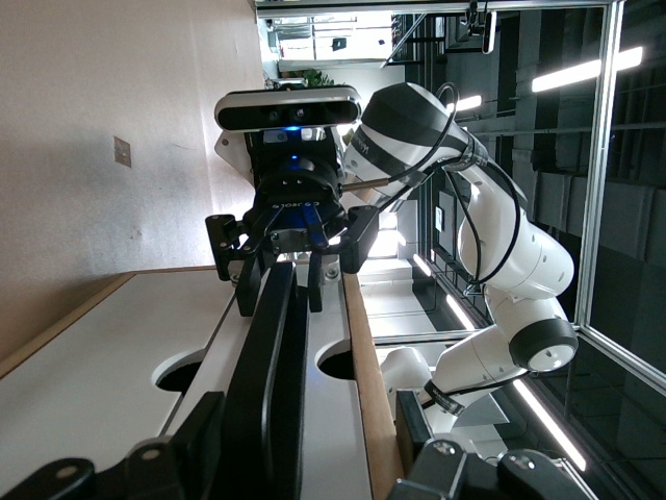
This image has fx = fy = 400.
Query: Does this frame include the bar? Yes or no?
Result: yes
